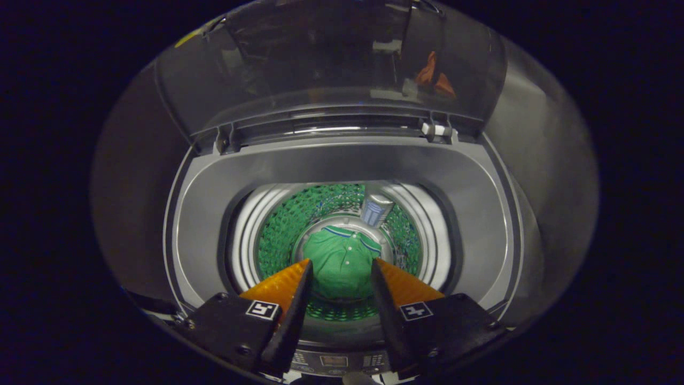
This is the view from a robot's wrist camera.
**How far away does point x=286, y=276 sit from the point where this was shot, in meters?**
0.116m

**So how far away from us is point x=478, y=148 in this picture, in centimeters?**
13.0cm

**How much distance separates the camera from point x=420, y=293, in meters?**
0.085m

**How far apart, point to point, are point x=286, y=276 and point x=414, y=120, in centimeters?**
20.1cm

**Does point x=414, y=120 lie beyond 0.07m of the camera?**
Yep

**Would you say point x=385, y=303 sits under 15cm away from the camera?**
Yep

